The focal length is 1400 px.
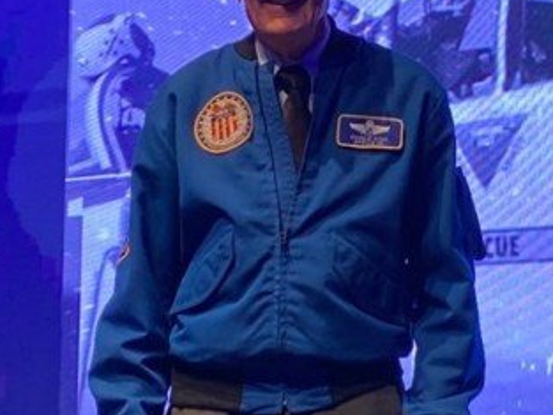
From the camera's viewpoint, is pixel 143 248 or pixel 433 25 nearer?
pixel 143 248

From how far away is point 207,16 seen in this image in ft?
11.8

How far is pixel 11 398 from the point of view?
153 inches

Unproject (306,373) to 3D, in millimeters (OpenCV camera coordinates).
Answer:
(36, 201, 1687)

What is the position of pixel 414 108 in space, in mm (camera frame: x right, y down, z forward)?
(179, -128, 1814)

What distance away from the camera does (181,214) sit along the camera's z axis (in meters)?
1.83

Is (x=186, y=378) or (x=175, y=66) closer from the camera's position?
(x=186, y=378)

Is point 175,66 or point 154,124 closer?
point 154,124

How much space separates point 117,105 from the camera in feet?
12.2

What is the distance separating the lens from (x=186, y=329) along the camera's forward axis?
1747 millimetres

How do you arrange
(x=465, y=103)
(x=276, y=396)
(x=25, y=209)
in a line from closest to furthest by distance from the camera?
(x=276, y=396), (x=465, y=103), (x=25, y=209)

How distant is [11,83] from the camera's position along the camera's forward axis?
3995 millimetres

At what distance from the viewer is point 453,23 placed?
3.24 metres

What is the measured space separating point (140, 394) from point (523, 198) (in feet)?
5.14

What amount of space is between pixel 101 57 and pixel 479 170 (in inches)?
45.8

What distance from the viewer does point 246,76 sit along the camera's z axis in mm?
1846

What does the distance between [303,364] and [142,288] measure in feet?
0.82

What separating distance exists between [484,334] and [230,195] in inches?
58.3

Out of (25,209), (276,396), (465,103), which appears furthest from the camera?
(25,209)

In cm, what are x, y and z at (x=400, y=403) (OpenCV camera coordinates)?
(15, 24, 171)

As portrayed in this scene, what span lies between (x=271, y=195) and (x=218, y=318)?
170 mm

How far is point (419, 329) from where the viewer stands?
1.75 metres

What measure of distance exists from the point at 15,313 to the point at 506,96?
156 cm
